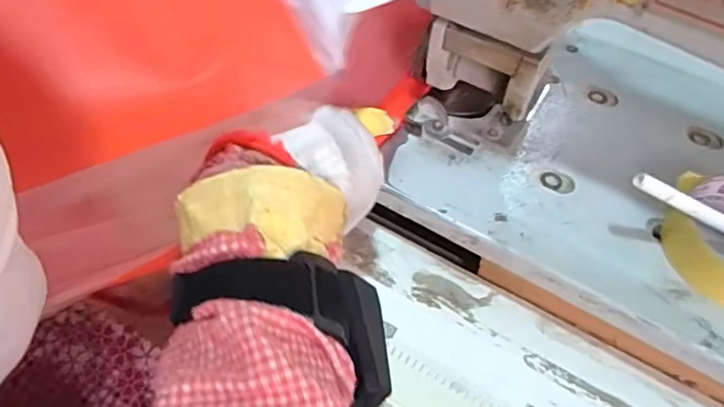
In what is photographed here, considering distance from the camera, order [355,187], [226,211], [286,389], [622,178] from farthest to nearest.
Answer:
[622,178], [355,187], [226,211], [286,389]

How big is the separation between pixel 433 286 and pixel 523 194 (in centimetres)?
8.5

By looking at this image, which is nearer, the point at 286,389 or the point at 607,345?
the point at 286,389

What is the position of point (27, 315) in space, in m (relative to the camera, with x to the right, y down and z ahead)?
(-0.101, 0.034, 0.166)

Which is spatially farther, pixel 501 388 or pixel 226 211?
pixel 501 388

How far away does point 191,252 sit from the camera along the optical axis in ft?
0.756

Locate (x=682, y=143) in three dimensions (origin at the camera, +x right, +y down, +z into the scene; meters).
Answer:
(0.228, -0.042, 0.417)

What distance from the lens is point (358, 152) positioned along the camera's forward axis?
300 mm

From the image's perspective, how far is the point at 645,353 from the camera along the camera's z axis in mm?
374

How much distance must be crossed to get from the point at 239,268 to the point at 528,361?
212 mm

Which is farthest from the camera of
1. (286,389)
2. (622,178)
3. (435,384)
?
(622,178)

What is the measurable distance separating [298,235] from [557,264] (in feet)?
0.586

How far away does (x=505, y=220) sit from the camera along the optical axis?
36.1 centimetres

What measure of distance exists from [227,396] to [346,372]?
0.172ft

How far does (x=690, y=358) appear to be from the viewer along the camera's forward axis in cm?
32.9

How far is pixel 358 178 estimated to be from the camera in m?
0.300

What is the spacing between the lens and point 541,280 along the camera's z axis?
1.161 ft

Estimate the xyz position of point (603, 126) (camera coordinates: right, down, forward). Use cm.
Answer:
(17.5, -5.6, 42.1)

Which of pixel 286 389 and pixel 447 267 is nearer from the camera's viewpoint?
pixel 286 389

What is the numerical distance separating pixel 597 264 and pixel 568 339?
0.058 metres

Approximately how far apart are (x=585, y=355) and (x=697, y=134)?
186 millimetres

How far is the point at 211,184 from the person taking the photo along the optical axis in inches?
9.61

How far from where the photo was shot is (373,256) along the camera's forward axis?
39.6 centimetres
